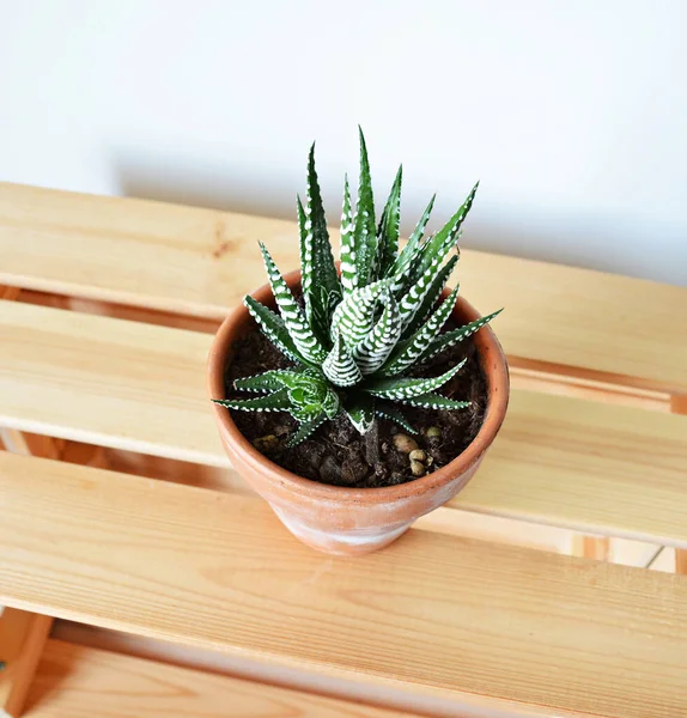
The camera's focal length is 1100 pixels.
In this picture, how far from the camera is the terracotta pot, in centimetres? Leave out the unit.
35.2
What's the range from the camera to the clay pot rim, in centimetres? Leave out the unit.
35.1
what is distance between the pointed green leaf at pixel (315, 254) and pixel (263, 440)
Report lengths in centimetres. Leave out the unit.
6.5
Estimate the camera's range to the haworthia succulent at pixel (358, 315). Report lengths in centimetres. Leave out the unit.
33.5
